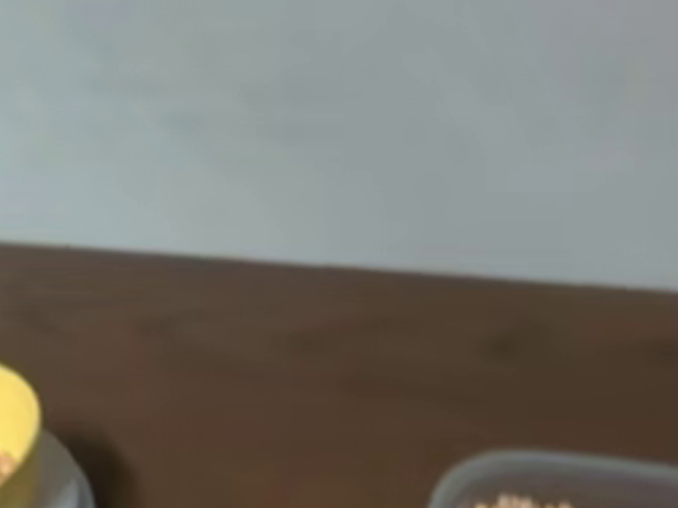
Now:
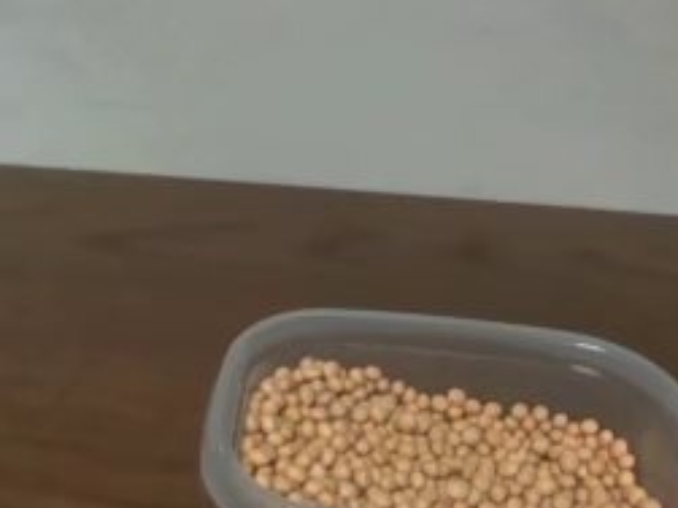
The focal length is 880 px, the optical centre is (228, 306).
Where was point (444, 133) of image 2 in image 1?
[627, 230]
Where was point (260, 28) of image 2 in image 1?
[443, 136]
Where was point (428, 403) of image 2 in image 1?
out of view
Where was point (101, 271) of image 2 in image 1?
[297, 372]
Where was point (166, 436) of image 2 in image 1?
out of view
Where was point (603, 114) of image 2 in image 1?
out of view
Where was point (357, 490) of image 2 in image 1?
out of view
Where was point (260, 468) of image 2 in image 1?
out of view
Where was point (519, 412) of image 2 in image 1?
out of view
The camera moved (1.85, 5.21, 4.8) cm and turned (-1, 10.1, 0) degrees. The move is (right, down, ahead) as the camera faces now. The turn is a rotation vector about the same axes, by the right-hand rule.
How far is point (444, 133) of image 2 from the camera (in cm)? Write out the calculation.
Match in image 1: (627, 230)
Lens distortion: small
Corrected for the turn = (627, 230) rotated by (1, -10.1, 0) degrees = (453, 220)
Parallax in y = 220 - 133 = 87 px
Pixels from centre = 220 - 306 = -86 px
Depth = (focal length * move down - pixels from centre * move ahead) / parallax = (880 * 5.21 - (-86) * 4.8) / 87 = (4584.8 - (-412.8)) / 87 = 4997.6 / 87 = 57.4 cm
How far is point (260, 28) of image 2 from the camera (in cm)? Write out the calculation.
Match in image 1: (443, 136)
Lens distortion: small
Corrected for the turn = (443, 136) rotated by (1, -10.1, 0) degrees = (284, 125)
Parallax in y = 125 - 28 = 97 px
Pixels from centre = 125 - 306 = -181 px
Depth = (focal length * move down - pixels from centre * move ahead) / parallax = (880 * 5.21 - (-181) * 4.8) / 97 = (4584.8 - (-868.8)) / 97 = 5453.6 / 97 = 56.2 cm
